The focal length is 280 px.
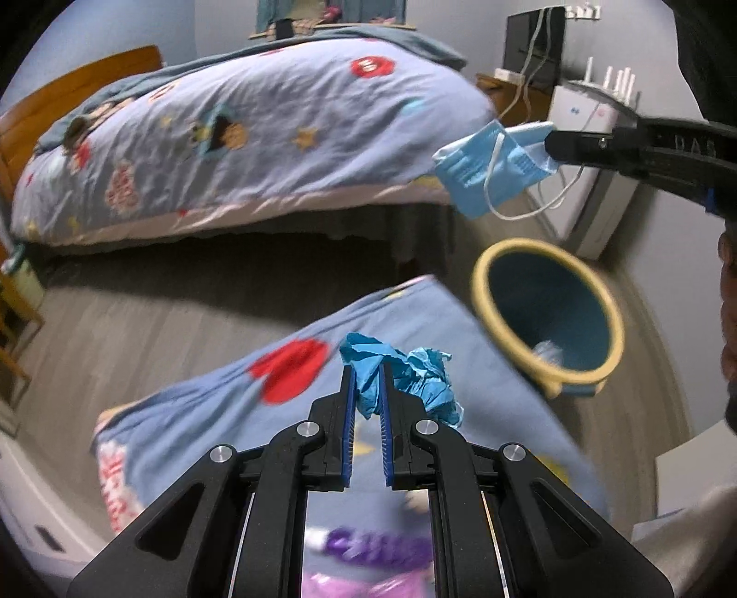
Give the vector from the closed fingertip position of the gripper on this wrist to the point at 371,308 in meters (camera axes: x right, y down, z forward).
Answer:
(0.004, -0.029, 0.213)

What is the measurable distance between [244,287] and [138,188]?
0.392 m

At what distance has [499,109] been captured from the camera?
1.014 metres

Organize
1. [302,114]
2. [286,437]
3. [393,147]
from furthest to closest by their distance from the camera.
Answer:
[302,114], [393,147], [286,437]

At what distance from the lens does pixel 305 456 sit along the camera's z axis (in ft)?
0.220

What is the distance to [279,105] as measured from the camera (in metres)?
0.390

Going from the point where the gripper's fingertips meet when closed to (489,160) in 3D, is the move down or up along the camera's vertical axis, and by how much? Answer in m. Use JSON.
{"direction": "up", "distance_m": 0.121}

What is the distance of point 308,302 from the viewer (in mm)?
657

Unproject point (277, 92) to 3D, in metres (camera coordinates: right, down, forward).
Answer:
(-0.161, -0.375, 0.380)

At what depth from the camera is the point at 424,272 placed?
0.645m

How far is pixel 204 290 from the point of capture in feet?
2.188

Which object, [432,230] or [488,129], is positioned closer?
[488,129]

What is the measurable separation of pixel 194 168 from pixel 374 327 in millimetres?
489

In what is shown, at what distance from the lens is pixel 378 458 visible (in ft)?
0.792

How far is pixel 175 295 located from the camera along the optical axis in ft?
2.150

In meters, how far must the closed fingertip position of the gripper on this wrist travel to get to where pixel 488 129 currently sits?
0.157

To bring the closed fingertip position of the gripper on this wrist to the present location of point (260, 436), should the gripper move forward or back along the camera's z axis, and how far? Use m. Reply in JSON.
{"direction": "forward", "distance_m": 0.116}

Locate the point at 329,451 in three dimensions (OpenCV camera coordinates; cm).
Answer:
(-1.0, 4.0, 6.8)

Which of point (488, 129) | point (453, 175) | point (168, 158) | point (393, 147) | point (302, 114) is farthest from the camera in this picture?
point (168, 158)

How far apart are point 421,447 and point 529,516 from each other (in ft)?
0.118

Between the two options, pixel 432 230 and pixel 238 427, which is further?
pixel 432 230

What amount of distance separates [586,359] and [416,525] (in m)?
0.376

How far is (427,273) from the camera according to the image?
2.095 feet

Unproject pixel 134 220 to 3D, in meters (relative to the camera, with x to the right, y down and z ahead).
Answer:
(-0.594, -0.212, 0.512)

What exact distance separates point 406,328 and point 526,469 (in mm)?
279

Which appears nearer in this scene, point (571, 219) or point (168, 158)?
point (168, 158)

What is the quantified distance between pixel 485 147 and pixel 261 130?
0.435 m
